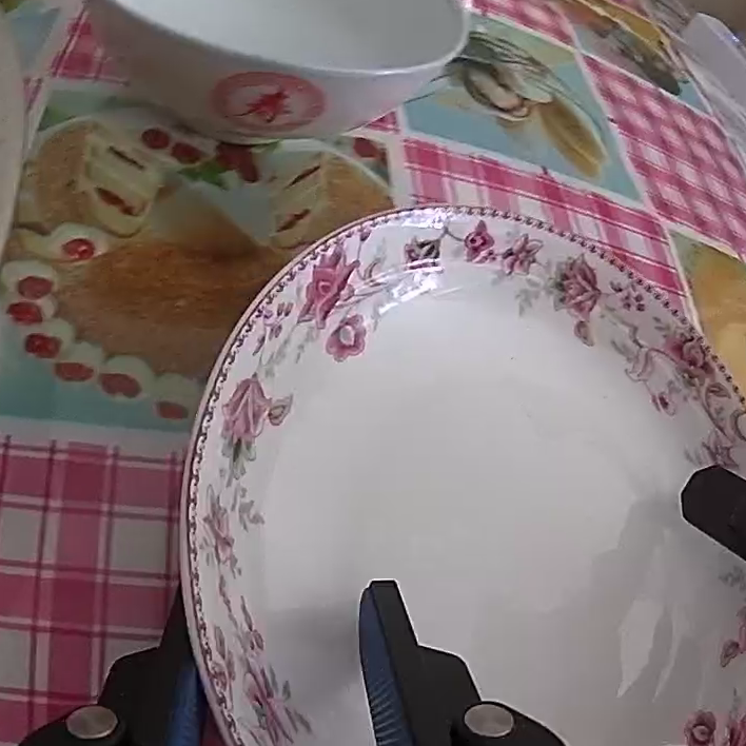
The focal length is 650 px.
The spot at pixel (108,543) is 0 cm above the table.
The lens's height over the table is 13 cm.
